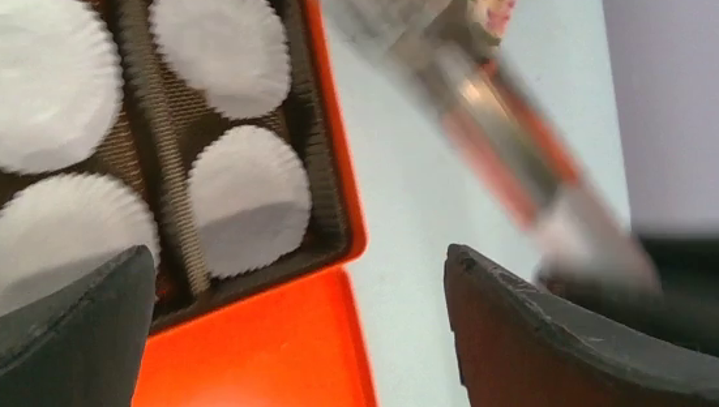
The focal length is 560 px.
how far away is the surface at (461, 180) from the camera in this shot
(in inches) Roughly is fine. 19 inches
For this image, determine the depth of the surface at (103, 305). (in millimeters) 107 millimeters
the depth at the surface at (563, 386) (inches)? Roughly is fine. 3 inches
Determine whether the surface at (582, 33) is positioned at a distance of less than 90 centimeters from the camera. Yes
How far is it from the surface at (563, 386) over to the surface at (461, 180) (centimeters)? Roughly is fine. 41 centimeters
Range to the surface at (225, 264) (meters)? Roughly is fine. 0.33 meters
